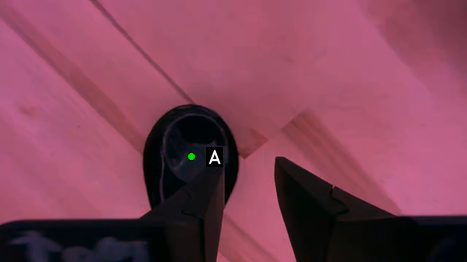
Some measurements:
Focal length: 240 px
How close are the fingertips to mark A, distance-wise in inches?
About 1.5 in.
